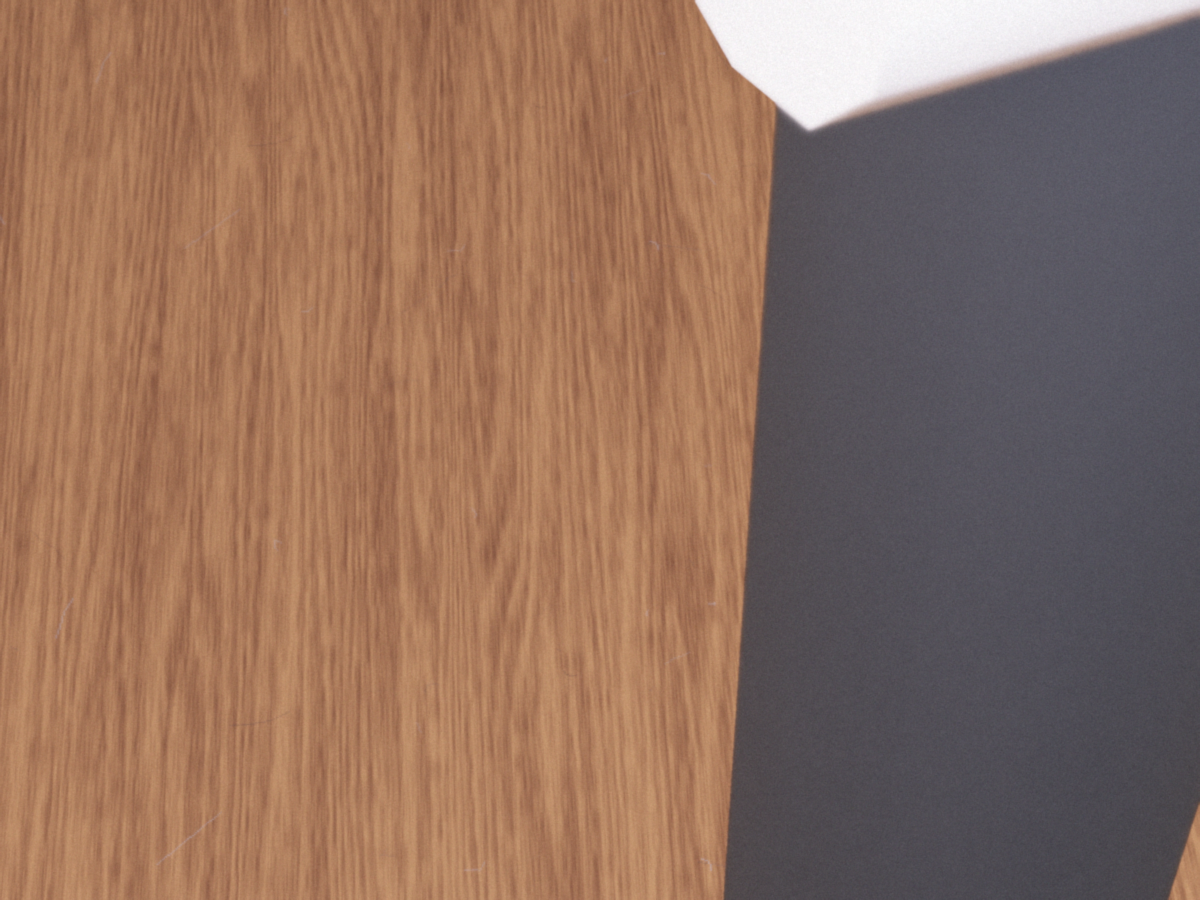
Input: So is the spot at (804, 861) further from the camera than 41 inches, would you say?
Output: No.
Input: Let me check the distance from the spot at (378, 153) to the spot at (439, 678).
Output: Estimated: 9.0 inches.
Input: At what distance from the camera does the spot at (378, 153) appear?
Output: I'd estimate 43.7 inches.
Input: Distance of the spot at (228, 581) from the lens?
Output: The camera is 39.1 inches from the spot at (228, 581).
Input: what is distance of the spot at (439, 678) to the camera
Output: About 38.1 inches.
